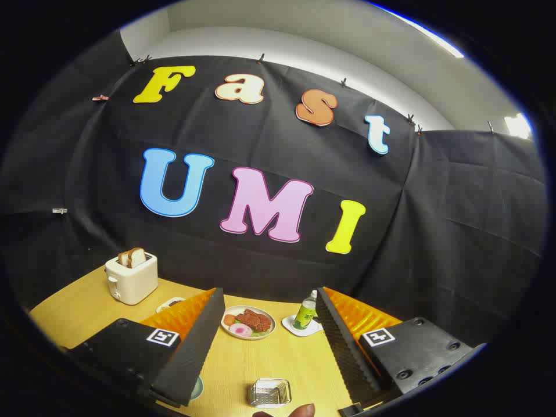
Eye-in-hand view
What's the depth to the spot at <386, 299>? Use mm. The spot at <386, 299> lies at roughly 762 millimetres from the camera.
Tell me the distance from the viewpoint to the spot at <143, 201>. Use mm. From the viewpoint of this photo, the spot at <143, 201> is 629 millimetres away.
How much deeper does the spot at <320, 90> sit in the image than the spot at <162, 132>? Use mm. The depth gap between the spot at <162, 132> and the farther spot at <320, 90> is 109 millimetres.
